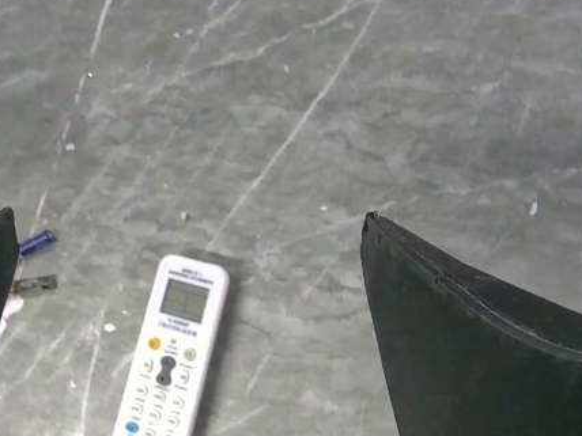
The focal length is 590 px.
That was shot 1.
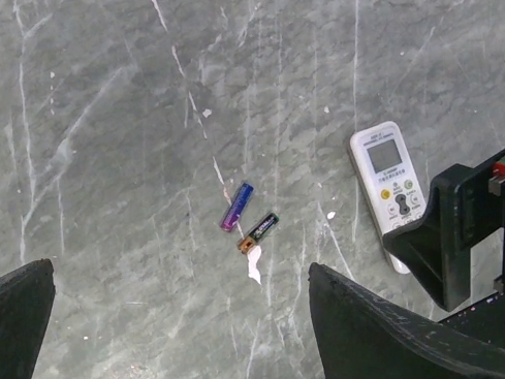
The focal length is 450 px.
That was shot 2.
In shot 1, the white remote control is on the left.
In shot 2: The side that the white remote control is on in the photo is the right.
